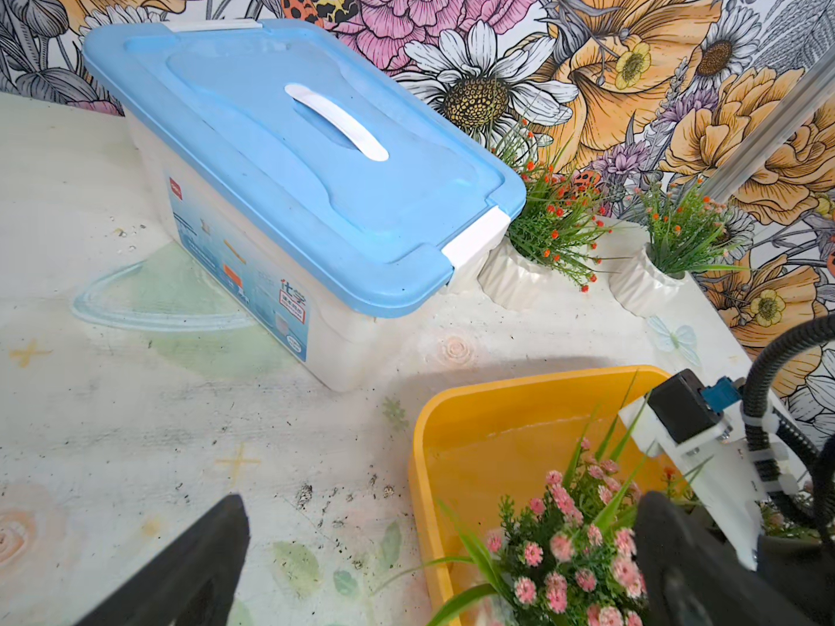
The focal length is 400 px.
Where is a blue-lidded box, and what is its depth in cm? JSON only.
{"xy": [336, 201], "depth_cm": 28.1}
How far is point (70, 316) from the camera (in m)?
0.342
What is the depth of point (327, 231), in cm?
25.7
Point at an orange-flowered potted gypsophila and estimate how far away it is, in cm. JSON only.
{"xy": [547, 245], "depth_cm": 46.4}
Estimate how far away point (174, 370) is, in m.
0.345
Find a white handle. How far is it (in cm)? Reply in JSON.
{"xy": [316, 102], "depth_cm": 34.7}
